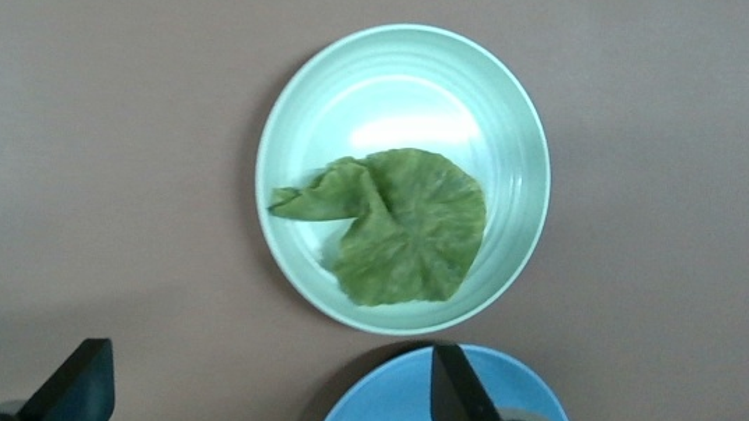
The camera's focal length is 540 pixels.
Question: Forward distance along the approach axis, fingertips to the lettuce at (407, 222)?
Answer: Measured along the approach axis, the fingertips are short of the lettuce at (407, 222) by 19.2 cm.

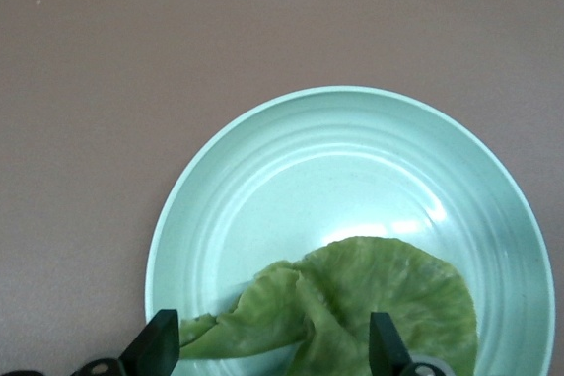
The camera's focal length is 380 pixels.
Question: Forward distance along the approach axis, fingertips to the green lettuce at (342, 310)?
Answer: Measured along the approach axis, the fingertips are short of the green lettuce at (342, 310) by 1.9 cm.

